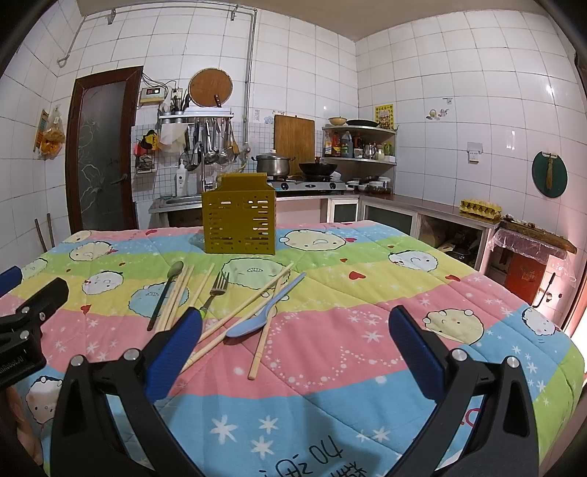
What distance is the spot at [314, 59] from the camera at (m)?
1.83 m
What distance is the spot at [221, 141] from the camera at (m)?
1.61 m
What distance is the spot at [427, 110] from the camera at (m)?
1.58 m
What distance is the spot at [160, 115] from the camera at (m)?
1.28 m
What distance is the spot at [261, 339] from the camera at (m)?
0.22 m
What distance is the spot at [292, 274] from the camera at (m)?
0.38 m
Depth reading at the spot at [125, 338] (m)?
0.19 m
